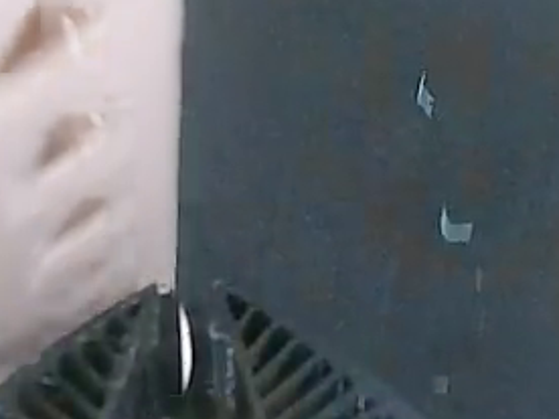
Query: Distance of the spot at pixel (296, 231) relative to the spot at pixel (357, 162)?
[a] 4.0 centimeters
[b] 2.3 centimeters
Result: [b] 2.3 centimeters
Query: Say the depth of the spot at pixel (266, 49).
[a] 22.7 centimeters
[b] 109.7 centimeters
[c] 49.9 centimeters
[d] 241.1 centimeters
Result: [a] 22.7 centimeters
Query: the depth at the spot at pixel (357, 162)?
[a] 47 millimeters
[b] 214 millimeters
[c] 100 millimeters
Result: [b] 214 millimeters
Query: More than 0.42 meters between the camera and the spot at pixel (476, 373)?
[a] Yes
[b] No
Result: [b] No
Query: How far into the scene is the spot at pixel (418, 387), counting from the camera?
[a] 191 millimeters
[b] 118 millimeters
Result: [a] 191 millimeters
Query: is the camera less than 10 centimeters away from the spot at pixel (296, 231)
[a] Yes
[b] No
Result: [b] No
